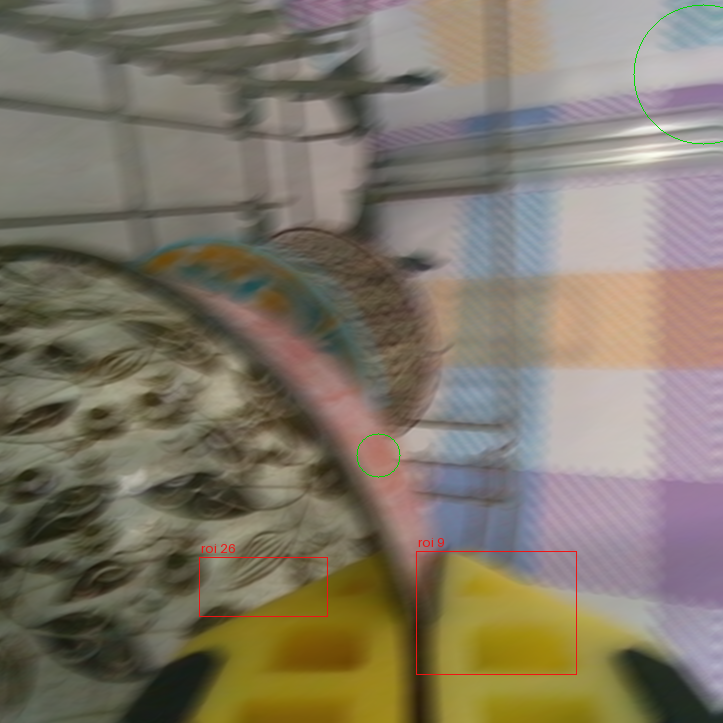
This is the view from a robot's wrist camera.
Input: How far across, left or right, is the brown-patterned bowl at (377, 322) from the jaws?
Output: left 0.6 in
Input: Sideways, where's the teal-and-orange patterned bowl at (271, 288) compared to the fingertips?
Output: left 2.1 in
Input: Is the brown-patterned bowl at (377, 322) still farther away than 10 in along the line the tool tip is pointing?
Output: no
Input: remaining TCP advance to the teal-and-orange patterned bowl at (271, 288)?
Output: 5.9 in
